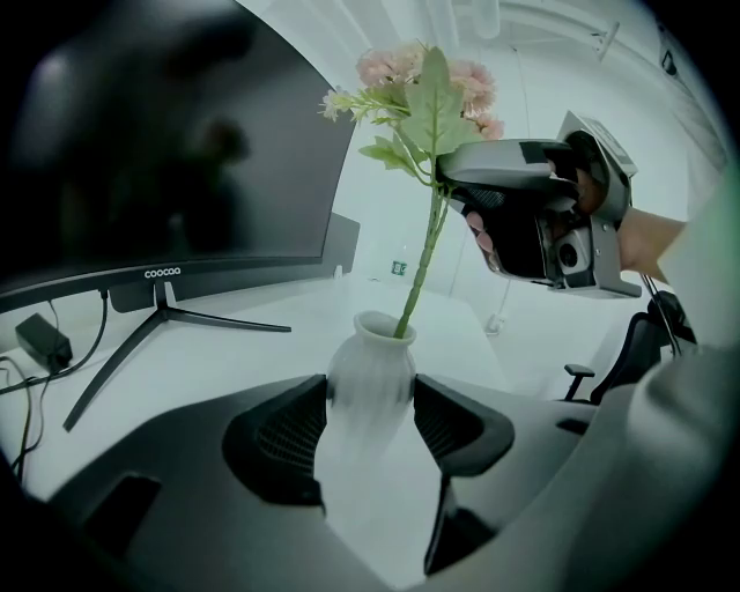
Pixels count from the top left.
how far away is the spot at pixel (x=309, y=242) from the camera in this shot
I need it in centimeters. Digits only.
34.3
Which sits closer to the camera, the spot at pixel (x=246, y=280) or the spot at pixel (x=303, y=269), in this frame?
spot at pixel (x=246, y=280)
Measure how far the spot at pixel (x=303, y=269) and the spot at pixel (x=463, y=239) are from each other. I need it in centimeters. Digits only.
81.2
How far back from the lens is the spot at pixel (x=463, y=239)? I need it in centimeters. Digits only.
85.5
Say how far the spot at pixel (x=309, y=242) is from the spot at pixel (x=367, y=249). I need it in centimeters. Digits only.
63.4
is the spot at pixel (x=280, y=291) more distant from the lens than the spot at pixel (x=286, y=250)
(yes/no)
yes
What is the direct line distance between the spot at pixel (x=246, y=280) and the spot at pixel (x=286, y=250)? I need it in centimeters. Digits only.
15.4
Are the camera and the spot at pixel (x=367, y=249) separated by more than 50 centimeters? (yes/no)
yes
